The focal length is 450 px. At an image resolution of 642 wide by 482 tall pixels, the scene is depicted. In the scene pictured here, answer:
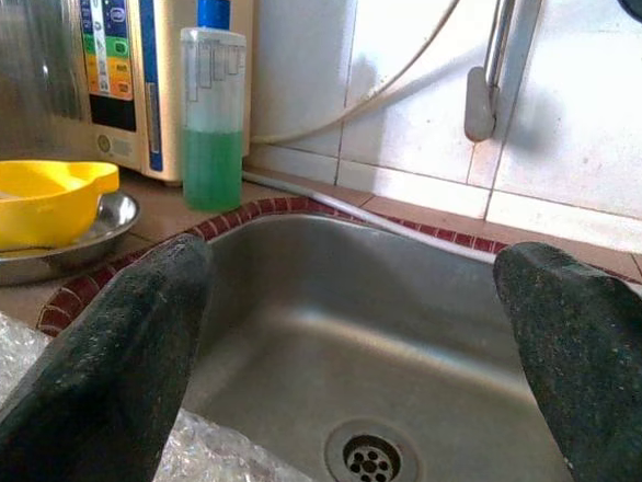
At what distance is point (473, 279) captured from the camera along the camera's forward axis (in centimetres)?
44.6

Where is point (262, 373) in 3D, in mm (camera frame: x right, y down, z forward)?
(-62, 139, 468)

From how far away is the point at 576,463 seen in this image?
2.89 inches

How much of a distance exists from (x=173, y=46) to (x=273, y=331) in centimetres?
31.6

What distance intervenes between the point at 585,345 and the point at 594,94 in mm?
456

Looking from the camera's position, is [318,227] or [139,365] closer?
[139,365]

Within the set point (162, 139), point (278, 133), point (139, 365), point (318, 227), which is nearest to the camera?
point (139, 365)

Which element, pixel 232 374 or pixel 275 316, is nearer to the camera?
pixel 232 374

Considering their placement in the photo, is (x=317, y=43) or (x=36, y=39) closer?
(x=36, y=39)

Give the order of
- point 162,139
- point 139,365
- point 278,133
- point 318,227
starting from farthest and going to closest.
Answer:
1. point 278,133
2. point 318,227
3. point 162,139
4. point 139,365

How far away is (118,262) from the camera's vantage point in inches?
13.05

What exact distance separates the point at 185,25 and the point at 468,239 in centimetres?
35.0

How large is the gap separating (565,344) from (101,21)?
0.496 meters

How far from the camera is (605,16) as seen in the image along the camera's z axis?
40.8 centimetres

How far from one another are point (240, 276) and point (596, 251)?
370mm

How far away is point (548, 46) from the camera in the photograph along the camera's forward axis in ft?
1.419

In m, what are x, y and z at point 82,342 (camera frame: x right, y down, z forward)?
(-0.033, 0.014, 0.061)

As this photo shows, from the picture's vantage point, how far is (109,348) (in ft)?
0.199

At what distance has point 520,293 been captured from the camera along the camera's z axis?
0.091 m

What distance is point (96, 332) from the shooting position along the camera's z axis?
6.2cm

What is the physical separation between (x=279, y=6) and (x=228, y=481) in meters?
0.533

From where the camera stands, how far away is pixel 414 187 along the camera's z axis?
1.755 feet

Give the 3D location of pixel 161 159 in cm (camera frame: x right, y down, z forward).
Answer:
(-16.5, -8.5, 45.2)
